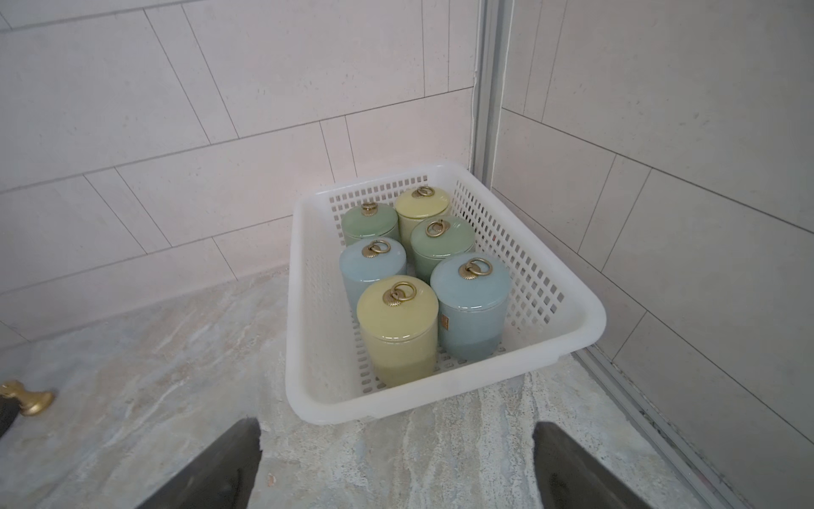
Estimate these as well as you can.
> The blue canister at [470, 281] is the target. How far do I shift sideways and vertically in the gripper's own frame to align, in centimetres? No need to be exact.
right by 7 cm, down by 5 cm
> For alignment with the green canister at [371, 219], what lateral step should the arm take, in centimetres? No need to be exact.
left by 4 cm
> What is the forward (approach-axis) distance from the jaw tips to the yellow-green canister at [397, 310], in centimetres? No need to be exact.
roughly 16 cm
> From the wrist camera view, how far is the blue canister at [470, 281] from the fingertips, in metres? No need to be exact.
roughly 0.21 m
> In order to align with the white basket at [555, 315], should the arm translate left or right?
right
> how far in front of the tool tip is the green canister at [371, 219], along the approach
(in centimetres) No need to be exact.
roughly 31 cm
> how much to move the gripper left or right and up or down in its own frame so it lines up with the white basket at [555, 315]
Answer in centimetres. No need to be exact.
right by 15 cm, down by 8 cm
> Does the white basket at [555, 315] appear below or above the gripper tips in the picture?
above
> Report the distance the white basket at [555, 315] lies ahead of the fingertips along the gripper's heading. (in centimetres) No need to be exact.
roughly 17 cm
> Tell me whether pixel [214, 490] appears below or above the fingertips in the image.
below
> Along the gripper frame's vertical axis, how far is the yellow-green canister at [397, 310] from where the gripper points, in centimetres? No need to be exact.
down by 7 cm
